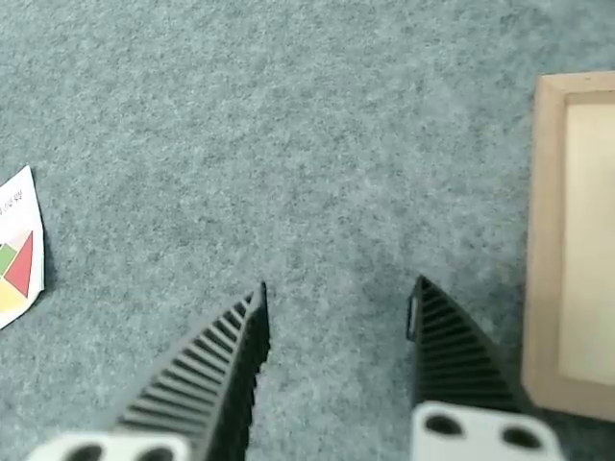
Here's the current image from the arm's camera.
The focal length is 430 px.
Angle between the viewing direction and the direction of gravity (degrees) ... 30
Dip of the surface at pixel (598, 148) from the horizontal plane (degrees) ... 0
